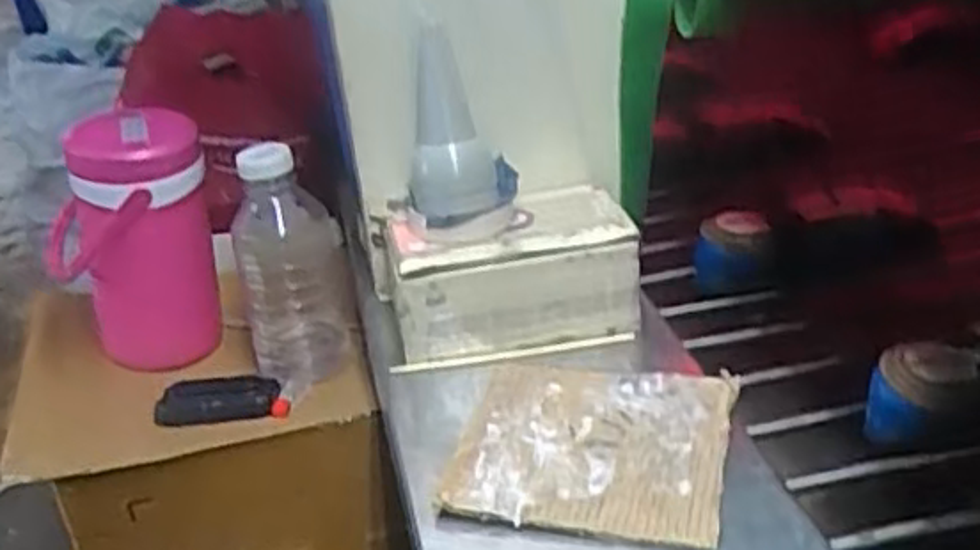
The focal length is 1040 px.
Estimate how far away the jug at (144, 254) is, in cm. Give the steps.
Edge pixels: (114, 109), (144, 370)
Real size ≈ 25.2 cm
Size in pixels = √((144 - 114)² + (370 - 109)²) = 263 px
Distance = focal length × real size / size in pixels = 1040 × 25.2 / 263 = 99.7 cm
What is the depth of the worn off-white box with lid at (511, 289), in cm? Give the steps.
Edge pixels: (390, 294), (638, 257)
Real size ≈ 20.5 cm
Size in pixels = √((638 - 390)² + (294 - 257)²) = 251 px
Distance = focal length × real size / size in pixels = 1040 × 20.5 / 251 = 84.9 cm
